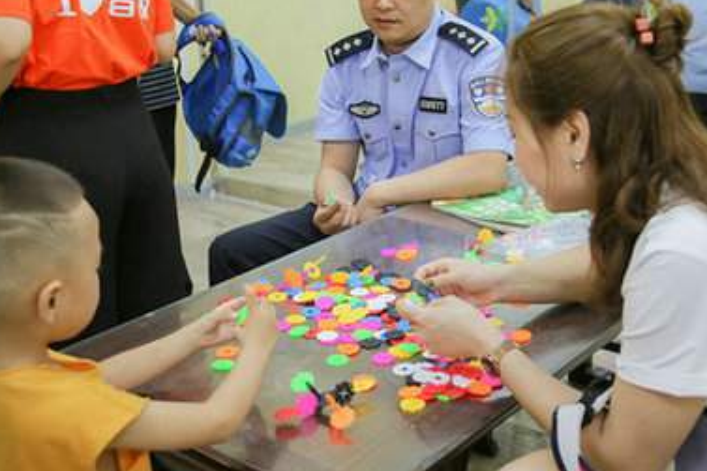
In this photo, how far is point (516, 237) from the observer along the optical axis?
1.81 meters

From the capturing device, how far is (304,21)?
459 centimetres

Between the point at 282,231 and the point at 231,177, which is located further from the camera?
the point at 231,177

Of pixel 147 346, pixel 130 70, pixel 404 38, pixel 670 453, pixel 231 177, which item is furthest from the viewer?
pixel 231 177

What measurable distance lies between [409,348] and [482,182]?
76 cm

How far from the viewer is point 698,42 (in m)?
3.60

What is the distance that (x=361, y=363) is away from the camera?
139 centimetres

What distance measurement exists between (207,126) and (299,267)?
3.77ft

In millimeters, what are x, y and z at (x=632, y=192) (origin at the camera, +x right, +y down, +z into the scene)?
(354, -54, 1216)

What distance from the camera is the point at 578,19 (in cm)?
123

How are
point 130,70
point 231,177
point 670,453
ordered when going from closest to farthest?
point 670,453, point 130,70, point 231,177

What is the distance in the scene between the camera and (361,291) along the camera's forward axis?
1.62 m

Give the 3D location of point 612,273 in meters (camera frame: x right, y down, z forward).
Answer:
(0.36, 0.05, 1.34)

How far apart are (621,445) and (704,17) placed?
2.82m

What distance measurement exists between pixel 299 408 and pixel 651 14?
690 millimetres

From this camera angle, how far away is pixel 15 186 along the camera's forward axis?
1.12m

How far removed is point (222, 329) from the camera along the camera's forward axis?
1.43 m

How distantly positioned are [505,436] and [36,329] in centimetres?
160

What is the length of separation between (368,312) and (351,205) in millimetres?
770

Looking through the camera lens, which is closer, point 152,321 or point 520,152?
point 520,152

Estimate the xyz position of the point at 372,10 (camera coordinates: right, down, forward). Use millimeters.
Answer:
(44, -525, 2251)

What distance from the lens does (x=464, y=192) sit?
210cm

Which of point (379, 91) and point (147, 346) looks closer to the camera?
point (147, 346)
